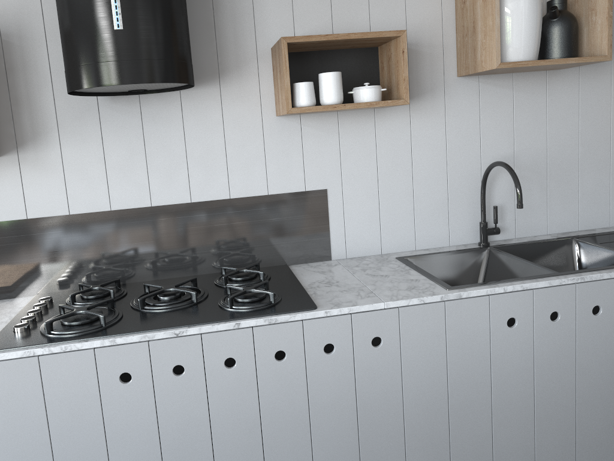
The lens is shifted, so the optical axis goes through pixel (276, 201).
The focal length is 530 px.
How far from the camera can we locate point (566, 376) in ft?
5.82

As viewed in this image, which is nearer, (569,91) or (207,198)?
(207,198)

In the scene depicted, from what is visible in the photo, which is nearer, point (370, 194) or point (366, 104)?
point (366, 104)

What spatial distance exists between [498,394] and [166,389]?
1071mm

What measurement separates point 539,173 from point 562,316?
30.1 inches

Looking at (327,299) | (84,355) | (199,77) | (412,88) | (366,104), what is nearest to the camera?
(84,355)

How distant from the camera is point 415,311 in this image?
166 cm

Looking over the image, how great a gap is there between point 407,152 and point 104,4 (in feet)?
4.20

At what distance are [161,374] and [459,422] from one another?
0.98 m

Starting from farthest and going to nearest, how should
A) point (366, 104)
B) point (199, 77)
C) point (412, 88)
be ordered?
1. point (412, 88)
2. point (199, 77)
3. point (366, 104)

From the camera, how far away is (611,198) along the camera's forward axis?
2.36 m

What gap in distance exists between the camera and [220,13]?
2004mm

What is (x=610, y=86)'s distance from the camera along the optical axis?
2288 mm

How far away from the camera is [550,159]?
229 cm

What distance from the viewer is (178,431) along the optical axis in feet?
5.22

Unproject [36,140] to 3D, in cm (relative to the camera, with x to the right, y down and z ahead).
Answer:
(-89, -23, 196)

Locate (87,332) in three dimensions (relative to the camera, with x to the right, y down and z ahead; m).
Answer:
(-0.56, 0.38, 1.56)

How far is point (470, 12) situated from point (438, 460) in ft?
5.28

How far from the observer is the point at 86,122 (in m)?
1.98

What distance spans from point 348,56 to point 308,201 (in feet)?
1.96

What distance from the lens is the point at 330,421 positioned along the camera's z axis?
1.66 metres

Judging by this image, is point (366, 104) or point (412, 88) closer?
point (366, 104)

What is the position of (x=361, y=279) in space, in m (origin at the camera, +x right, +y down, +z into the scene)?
(0.31, 0.28, 1.90)
